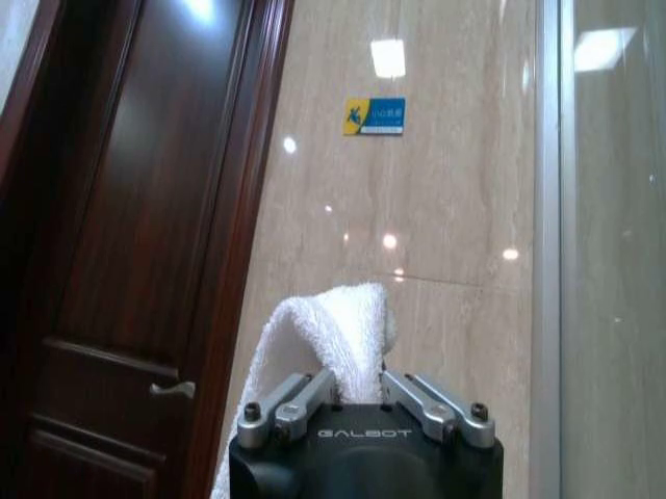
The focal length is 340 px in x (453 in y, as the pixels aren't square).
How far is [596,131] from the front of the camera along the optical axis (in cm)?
53.5

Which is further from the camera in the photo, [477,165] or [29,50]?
[29,50]

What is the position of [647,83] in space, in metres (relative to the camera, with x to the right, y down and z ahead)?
(0.492, -0.205, 0.532)

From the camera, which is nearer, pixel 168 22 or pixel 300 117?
pixel 300 117

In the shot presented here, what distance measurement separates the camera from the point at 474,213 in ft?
1.89

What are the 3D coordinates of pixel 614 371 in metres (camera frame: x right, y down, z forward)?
(0.375, 0.118, 0.453)

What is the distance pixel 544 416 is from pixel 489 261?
188 millimetres

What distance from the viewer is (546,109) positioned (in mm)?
565

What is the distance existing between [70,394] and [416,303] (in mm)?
862

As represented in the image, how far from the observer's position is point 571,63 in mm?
571

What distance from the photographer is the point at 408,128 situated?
0.65m

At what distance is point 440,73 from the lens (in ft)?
2.15

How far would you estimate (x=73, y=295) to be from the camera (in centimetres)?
89.2

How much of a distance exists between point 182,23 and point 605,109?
1.07 m

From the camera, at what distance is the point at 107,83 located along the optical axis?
1020 mm

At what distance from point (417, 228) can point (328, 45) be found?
1.246 ft

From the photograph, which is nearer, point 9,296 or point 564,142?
point 564,142
